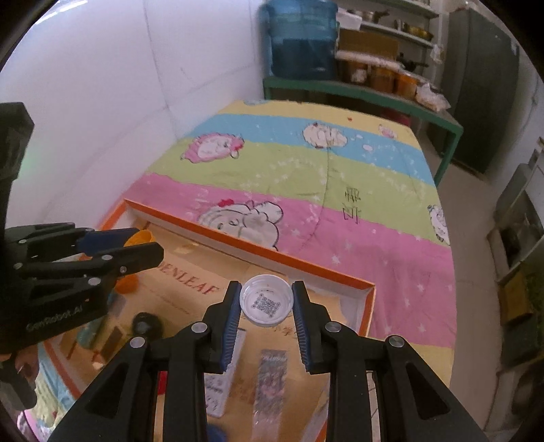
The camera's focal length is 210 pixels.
[INFO] camera-to-pixel (123, 105) distance: 24 centimeters.
[INFO] camera-to-pixel (349, 95) distance: 59 centimeters.
[INFO] camera-to-pixel (138, 99) distance: 26 centimeters.
[INFO] camera-to-pixel (132, 110) distance: 26 centimeters.
